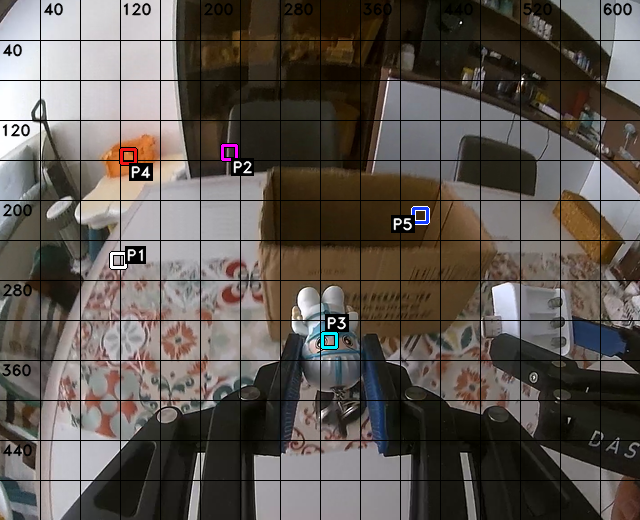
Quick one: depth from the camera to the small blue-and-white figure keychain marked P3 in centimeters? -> 10.8 centimeters
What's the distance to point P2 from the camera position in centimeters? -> 85.0 centimeters
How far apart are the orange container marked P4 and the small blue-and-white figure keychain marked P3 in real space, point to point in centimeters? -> 155.2 centimeters
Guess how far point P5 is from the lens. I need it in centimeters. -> 37.5 centimeters
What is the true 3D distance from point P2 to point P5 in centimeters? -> 72.1 centimeters
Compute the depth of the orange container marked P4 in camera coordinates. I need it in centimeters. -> 112.6 centimeters
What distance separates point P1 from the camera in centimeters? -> 40.8 centimeters
